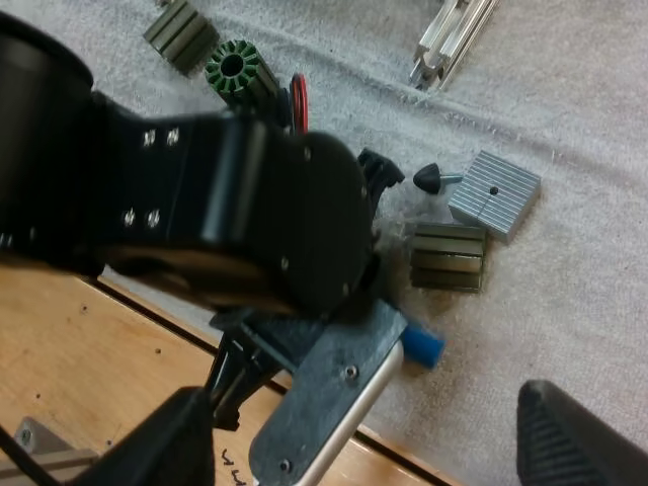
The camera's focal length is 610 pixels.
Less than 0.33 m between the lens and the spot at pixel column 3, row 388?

No.

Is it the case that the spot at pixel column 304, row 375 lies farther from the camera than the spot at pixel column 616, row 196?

No.

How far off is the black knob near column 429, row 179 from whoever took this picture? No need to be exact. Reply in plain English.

It's roughly 0.39 m from the lens.

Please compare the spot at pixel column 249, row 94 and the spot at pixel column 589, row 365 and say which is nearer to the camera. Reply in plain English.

That's the spot at pixel column 589, row 365.

